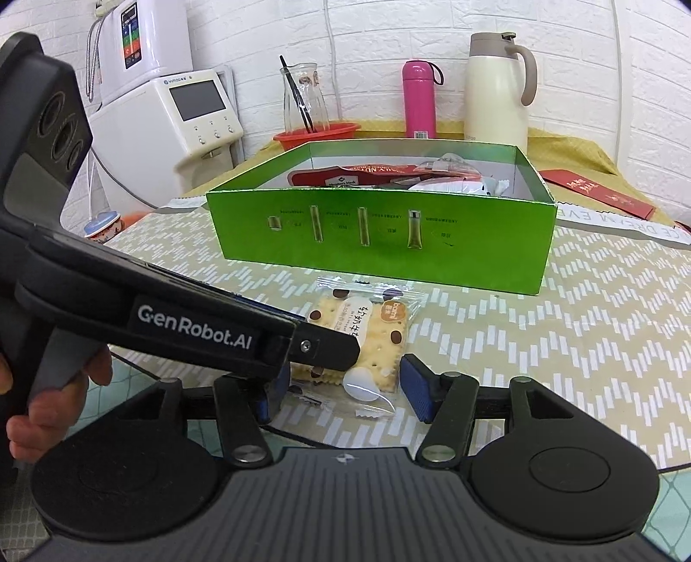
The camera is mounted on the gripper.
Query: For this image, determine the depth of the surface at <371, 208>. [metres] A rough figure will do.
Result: 0.21
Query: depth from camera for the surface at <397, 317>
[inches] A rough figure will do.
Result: 7
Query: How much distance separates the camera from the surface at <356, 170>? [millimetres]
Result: 287
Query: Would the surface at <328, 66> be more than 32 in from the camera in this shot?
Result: nope
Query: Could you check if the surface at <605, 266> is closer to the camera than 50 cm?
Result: yep
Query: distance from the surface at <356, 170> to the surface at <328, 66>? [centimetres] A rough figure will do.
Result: 53
